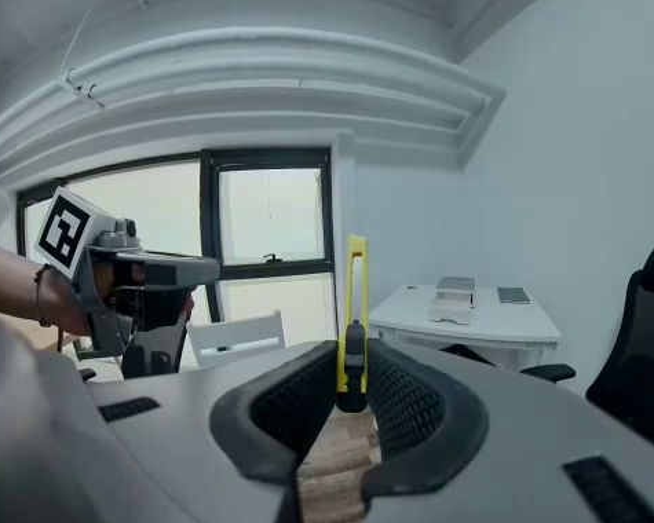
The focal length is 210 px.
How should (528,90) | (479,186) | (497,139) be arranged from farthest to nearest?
(479,186) → (497,139) → (528,90)

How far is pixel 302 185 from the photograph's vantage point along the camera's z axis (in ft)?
4.919

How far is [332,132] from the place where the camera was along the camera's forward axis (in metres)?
1.167

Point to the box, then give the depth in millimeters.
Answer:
(453, 295), 911 millimeters

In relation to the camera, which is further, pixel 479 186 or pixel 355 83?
pixel 479 186

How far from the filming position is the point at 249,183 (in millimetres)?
1448

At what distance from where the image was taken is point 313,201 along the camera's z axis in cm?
153.7

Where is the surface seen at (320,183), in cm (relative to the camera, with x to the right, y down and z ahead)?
(-6.1, -58.5, 150.8)

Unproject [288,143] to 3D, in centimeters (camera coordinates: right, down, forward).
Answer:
(-28.8, -81.0, 131.8)

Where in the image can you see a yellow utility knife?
(353,297)

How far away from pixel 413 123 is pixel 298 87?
869 mm

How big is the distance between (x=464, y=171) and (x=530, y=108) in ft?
2.268

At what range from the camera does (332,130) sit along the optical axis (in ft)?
3.807

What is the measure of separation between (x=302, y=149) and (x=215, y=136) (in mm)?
601

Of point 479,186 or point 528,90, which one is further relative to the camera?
point 479,186

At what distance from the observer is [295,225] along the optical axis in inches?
60.94

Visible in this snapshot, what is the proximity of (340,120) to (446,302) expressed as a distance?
49.29 inches

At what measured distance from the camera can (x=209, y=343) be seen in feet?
2.460

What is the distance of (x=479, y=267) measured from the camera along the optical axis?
1306mm
